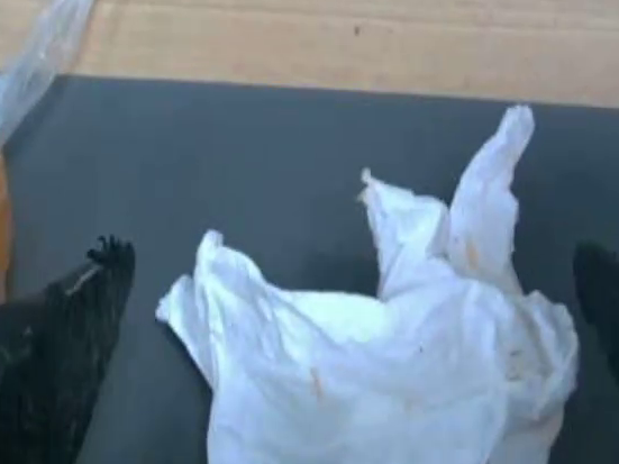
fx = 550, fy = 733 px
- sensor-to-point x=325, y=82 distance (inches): 8
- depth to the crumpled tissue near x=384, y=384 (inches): 5
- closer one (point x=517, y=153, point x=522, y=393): point x=522, y=393
